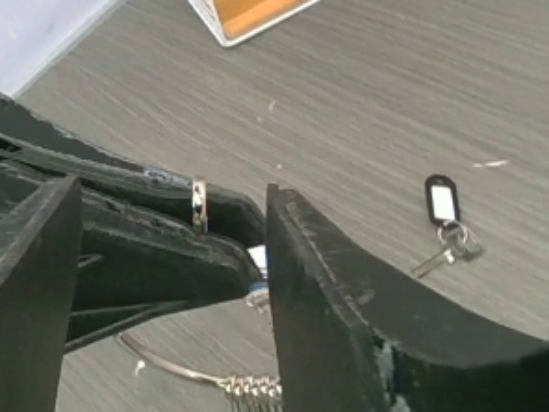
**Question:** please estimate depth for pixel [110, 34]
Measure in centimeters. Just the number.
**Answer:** 73.2

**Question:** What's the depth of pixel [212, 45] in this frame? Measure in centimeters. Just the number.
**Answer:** 68.9

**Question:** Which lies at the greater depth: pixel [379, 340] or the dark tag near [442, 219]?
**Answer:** dark tag near [442, 219]

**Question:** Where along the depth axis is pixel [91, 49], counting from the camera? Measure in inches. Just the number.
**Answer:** 28.6

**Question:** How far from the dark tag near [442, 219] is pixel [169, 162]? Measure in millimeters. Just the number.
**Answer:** 230

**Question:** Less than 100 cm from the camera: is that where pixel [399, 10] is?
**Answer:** Yes

